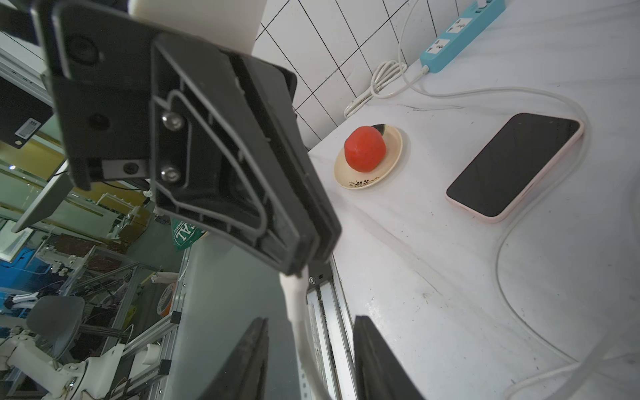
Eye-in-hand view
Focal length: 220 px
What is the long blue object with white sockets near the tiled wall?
A power strip.
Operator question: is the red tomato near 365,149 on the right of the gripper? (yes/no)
Yes
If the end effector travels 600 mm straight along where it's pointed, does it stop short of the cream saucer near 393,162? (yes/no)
No
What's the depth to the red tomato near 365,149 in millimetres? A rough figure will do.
Around 410 mm.
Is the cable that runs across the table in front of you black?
No, it's white.
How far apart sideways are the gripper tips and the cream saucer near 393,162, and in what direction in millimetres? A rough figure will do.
About 143 mm to the right.
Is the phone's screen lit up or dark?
The phone's screen is dark.
